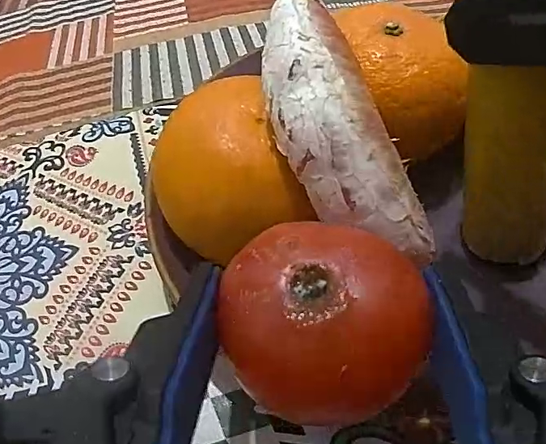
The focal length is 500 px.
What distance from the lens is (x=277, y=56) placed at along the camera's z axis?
12.9cm

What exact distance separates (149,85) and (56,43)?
0.700ft

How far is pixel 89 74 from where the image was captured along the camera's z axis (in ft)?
1.914

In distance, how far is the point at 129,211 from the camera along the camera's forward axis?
0.203 metres

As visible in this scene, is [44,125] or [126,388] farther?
[44,125]

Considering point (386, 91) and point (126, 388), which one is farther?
point (386, 91)

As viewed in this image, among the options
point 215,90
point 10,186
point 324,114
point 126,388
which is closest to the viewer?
point 126,388

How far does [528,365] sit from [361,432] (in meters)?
0.078

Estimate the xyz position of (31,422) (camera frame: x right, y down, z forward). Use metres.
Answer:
(-0.041, 0.035, 0.073)

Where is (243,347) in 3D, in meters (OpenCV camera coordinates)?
(-0.006, 0.025, 0.098)

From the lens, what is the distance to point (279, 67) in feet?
0.419

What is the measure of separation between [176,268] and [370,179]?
0.069 metres

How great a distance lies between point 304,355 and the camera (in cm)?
9.3

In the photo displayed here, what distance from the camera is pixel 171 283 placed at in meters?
0.149

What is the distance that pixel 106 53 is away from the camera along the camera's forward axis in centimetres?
61.1

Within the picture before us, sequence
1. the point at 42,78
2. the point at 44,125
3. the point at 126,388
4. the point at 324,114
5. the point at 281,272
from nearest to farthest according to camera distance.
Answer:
the point at 126,388, the point at 281,272, the point at 324,114, the point at 44,125, the point at 42,78

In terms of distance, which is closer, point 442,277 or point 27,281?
point 442,277

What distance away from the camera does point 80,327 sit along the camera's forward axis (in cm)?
17.1

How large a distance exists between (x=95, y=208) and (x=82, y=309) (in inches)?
1.94

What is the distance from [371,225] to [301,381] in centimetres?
4.7

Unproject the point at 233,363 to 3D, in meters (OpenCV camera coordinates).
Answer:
(-0.009, 0.030, 0.103)

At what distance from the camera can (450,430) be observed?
0.449ft

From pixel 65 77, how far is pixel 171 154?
20.87 inches
